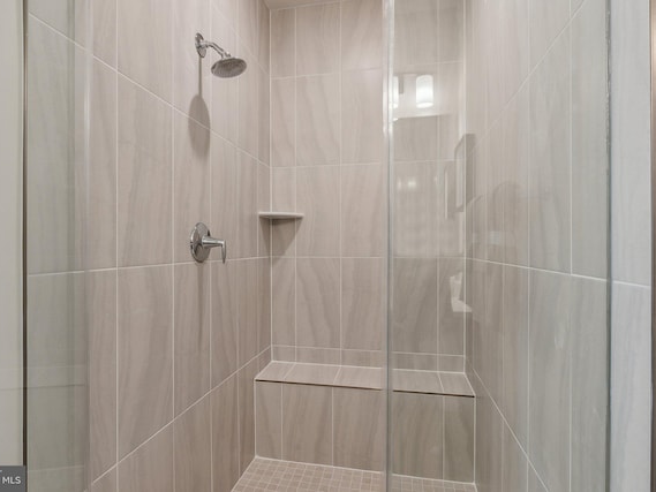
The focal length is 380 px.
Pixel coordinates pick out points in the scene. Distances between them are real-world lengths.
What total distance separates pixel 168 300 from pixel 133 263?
19 centimetres

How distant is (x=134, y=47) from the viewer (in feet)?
3.14

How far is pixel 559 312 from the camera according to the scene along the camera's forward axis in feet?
1.97

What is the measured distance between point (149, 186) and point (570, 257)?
3.23ft

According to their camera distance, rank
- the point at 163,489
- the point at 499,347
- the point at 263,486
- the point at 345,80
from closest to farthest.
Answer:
the point at 499,347 → the point at 163,489 → the point at 263,486 → the point at 345,80

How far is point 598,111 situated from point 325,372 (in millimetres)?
1653

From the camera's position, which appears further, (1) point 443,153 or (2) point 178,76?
(2) point 178,76

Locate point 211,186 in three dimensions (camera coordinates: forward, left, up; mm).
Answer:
(1379, 434, 222)

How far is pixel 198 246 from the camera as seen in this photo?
1265 mm

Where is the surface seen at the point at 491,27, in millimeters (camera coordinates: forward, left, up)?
(740, -317, 425)

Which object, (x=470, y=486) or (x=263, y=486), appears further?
(x=263, y=486)

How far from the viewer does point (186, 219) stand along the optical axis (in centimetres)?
120

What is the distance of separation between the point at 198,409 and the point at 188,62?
1.17 m

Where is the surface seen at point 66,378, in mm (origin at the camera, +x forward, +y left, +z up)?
(625, 448, -227)

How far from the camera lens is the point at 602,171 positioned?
51cm

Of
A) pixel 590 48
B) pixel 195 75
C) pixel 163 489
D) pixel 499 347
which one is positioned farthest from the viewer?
pixel 195 75

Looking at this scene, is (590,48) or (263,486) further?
(263,486)

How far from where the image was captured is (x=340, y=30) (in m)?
1.95

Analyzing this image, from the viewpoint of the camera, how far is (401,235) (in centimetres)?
83

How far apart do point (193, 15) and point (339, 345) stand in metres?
1.57

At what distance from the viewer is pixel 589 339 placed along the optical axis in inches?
21.0

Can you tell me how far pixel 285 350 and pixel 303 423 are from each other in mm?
380

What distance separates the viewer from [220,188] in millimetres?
1456
